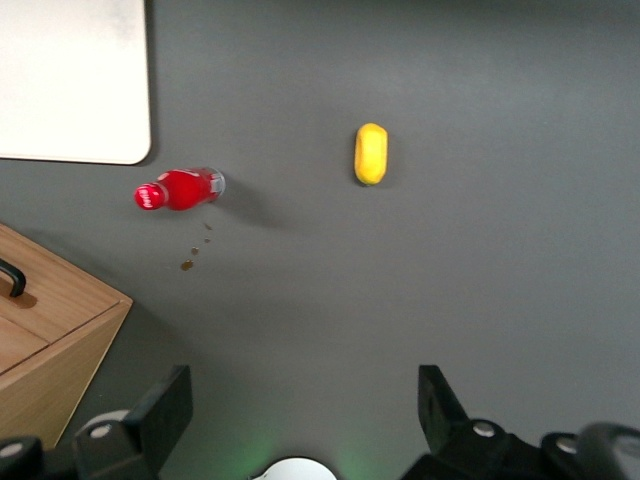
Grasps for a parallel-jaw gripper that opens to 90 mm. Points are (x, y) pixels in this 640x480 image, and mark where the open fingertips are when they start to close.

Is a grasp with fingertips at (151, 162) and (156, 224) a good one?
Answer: Yes

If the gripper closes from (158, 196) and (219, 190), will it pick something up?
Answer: No

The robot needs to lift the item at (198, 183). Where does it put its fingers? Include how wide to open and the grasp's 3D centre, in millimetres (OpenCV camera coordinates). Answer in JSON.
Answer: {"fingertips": [[158, 171], [172, 214]], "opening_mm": 49, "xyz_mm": [-177, -52, 427]}

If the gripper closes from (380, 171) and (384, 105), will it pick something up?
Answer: No

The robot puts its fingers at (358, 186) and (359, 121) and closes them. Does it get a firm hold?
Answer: Yes

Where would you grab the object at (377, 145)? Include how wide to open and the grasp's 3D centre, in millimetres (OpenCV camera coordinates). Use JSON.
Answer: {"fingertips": [[348, 154], [391, 154]], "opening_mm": 62, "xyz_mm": [63, -121, 541]}

